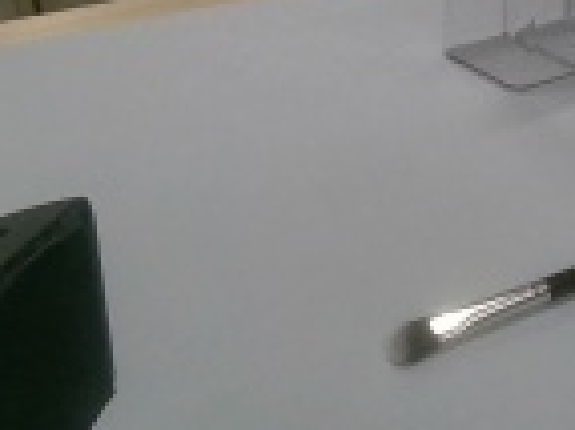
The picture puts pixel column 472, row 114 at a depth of 14.8 in.
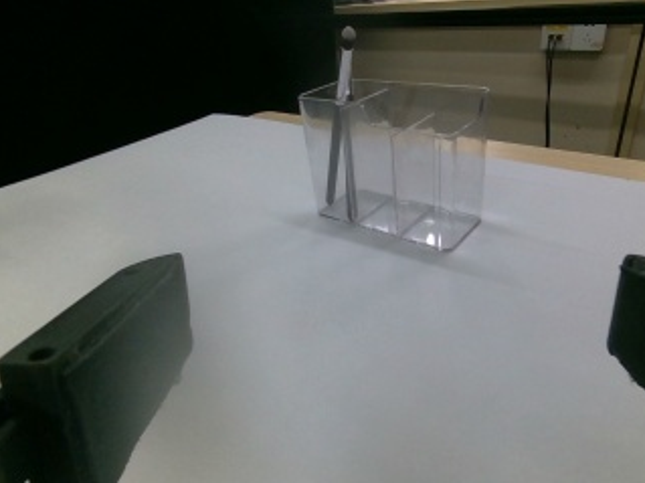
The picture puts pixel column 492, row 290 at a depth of 10.3 in.
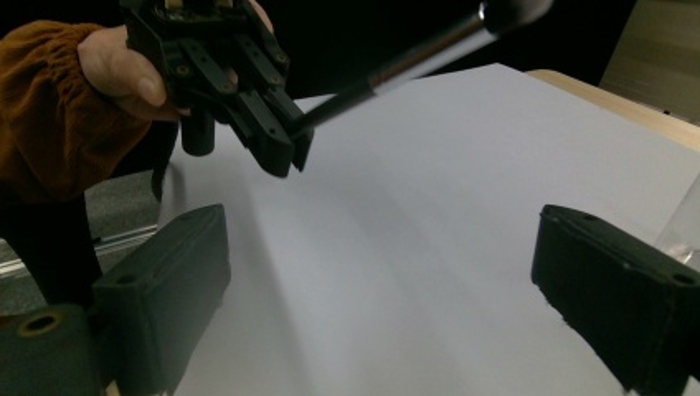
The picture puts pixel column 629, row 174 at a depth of 12.6 in.
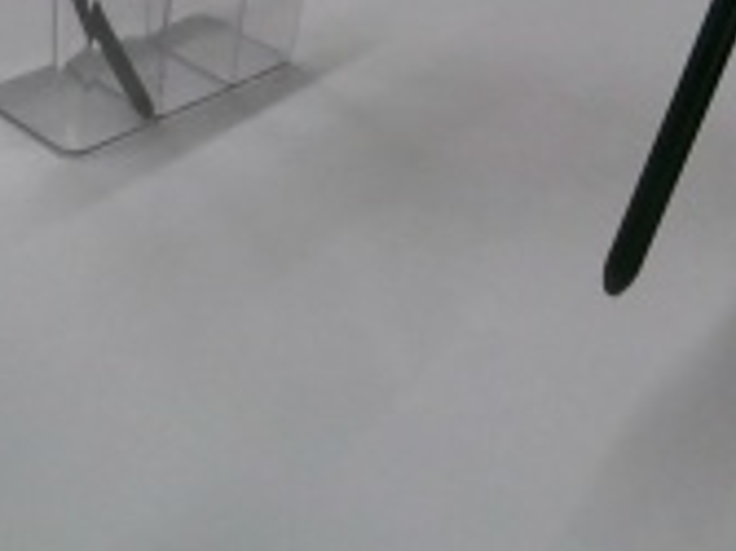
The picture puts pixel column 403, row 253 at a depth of 12.5 in.
